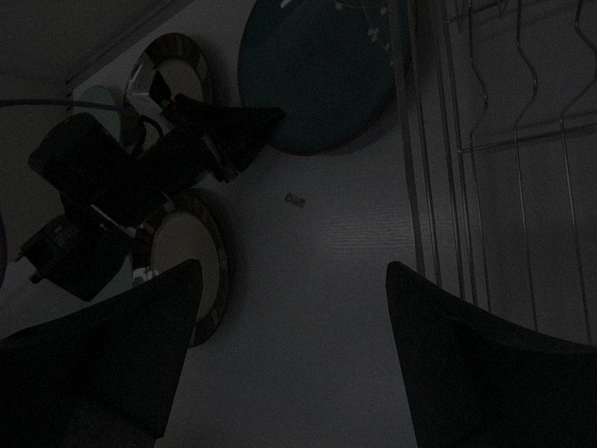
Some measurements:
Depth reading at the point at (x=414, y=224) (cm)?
Looks like 33.7 centimetres.
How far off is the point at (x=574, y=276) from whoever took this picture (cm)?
Roughly 26.8 centimetres.
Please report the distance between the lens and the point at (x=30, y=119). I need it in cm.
Around 76.5 centimetres.
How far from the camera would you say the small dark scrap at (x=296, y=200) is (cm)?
It's 41.8 centimetres away.
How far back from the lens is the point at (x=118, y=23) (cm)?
It's 62.9 centimetres away.
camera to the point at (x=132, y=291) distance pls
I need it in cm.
Close to 10.6 centimetres.
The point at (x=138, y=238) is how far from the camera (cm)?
Estimated at 56.6 centimetres.
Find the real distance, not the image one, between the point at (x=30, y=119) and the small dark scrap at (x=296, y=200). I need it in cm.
Around 69.5 centimetres, point to point.
